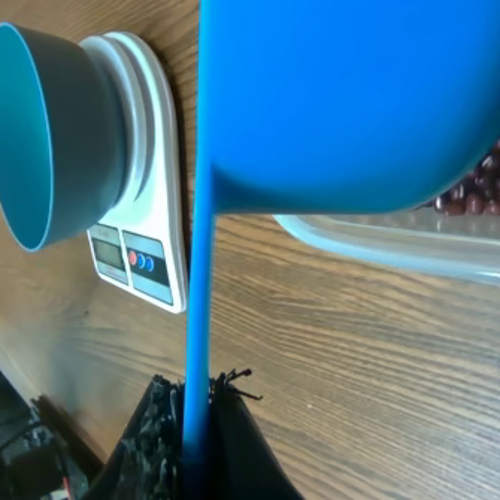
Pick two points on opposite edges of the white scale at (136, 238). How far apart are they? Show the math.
True span ≈ 21.5 cm
Opposite edges: (122, 32), (140, 296)
Span in the image = √((140 - 122)² + (296 - 32)²) = 265 px
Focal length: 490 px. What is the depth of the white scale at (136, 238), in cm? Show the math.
Depth = focal length × true span / span in the image = 490 × 21.5 / 265 = 39.8 cm
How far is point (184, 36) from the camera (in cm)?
34.5
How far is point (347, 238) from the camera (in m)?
0.17
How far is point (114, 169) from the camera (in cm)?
34.1
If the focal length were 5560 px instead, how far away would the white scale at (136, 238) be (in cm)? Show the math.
Depth = focal length × true span / span in the image = 5560 × 21.5 / 265 = 451.1 cm
